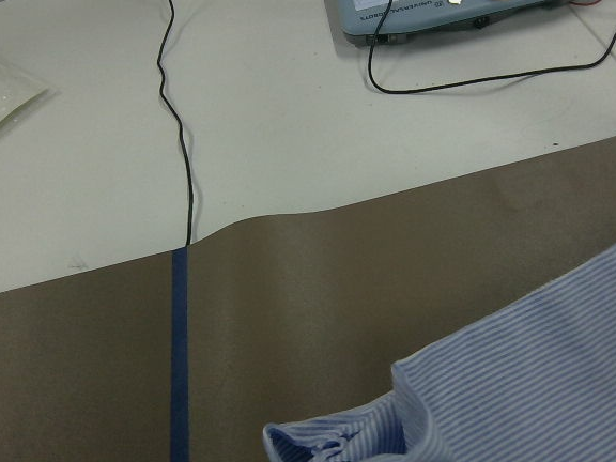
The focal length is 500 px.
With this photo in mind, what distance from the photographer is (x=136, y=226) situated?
1.593 ft

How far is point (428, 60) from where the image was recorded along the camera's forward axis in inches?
21.18

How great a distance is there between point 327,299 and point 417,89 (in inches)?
12.51

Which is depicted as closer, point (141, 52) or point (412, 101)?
point (412, 101)

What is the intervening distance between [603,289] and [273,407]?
0.169 metres

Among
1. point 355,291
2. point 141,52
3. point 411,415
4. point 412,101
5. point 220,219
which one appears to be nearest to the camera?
point 411,415

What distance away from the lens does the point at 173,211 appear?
487 mm

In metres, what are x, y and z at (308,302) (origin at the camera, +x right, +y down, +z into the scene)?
(0.000, 0.040, 0.278)

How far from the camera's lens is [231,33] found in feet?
2.114

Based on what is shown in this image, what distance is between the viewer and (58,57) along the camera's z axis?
693 millimetres

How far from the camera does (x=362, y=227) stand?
0.300m

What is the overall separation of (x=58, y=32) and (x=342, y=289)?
2.222 feet

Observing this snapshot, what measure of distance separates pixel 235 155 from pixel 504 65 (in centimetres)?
29.4

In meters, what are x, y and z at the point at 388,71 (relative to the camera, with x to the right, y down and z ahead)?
(0.088, -0.175, 0.541)

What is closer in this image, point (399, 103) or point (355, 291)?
point (355, 291)

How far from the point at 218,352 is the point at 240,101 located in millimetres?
362

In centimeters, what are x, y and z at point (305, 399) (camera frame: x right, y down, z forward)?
(-0.1, 8.4, 24.8)

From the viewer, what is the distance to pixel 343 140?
496mm

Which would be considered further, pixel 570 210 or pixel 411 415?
pixel 570 210

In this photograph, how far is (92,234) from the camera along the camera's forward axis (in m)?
0.490

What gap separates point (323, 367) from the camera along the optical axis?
0.839ft

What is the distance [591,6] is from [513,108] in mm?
181

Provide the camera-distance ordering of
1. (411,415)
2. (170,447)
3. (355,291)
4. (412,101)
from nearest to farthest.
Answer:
(411,415), (170,447), (355,291), (412,101)
